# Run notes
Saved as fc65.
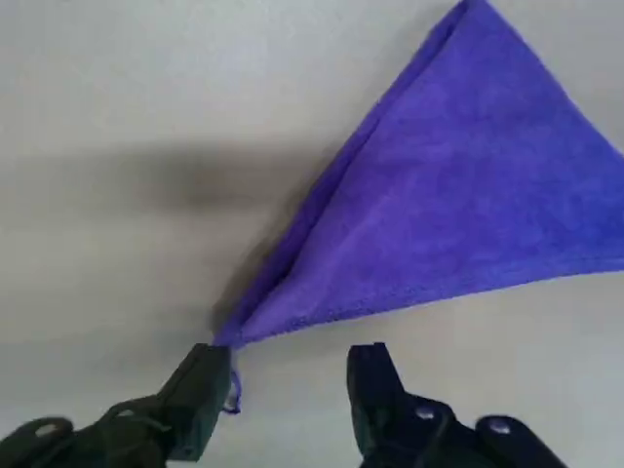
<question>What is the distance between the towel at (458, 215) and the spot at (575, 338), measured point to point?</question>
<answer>~0.138 meters</answer>
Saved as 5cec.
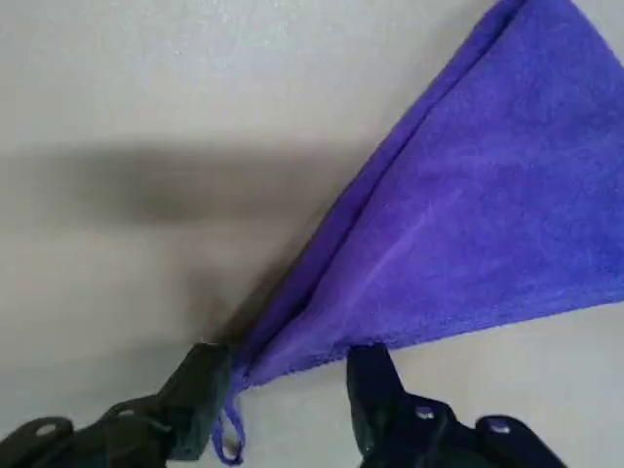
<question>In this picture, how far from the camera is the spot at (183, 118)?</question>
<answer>~0.129 meters</answer>
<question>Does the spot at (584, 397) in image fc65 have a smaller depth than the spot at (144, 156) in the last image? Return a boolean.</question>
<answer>False</answer>
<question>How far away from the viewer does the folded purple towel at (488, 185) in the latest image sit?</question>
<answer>~0.148 meters</answer>
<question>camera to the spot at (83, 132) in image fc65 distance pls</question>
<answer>~0.153 meters</answer>
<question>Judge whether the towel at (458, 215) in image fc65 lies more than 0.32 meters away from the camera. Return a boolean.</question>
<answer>False</answer>
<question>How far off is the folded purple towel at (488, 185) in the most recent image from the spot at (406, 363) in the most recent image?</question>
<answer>~0.093 meters</answer>
